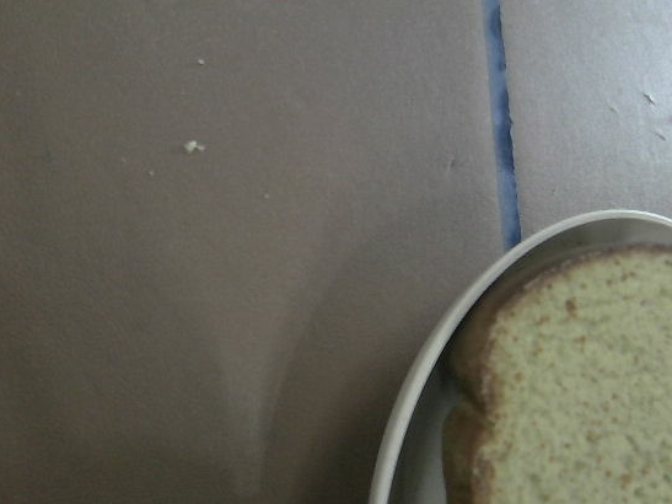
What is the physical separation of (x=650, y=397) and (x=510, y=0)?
0.16 metres

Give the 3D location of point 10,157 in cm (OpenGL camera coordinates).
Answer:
(-7.6, 2.2, -13.2)

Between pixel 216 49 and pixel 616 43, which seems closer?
pixel 216 49

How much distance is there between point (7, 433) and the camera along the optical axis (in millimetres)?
127

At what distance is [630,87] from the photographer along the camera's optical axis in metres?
0.27

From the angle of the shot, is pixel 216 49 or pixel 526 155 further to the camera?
pixel 526 155

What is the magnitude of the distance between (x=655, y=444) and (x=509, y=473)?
0.138 ft

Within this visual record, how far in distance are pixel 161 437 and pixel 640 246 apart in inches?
5.29

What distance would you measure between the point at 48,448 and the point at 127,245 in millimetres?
51

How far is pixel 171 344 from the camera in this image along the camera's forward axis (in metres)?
0.15

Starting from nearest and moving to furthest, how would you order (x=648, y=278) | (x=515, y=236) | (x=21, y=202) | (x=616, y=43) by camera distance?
(x=21, y=202), (x=648, y=278), (x=515, y=236), (x=616, y=43)

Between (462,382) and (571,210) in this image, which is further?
(571,210)

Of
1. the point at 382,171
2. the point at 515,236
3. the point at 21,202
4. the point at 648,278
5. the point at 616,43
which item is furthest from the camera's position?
the point at 616,43

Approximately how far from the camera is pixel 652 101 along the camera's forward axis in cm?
28.3

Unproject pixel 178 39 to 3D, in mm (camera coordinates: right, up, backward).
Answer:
(-43, 58, -156)

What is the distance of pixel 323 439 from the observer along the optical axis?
0.17 m

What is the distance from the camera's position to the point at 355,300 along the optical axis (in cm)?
17.9

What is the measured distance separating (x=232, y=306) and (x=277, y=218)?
29mm

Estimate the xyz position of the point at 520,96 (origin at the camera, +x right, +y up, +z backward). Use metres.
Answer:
(0.074, 0.062, -0.230)

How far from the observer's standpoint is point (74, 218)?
0.452 ft

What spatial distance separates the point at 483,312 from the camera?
14.6 centimetres

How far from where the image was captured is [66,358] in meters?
0.13
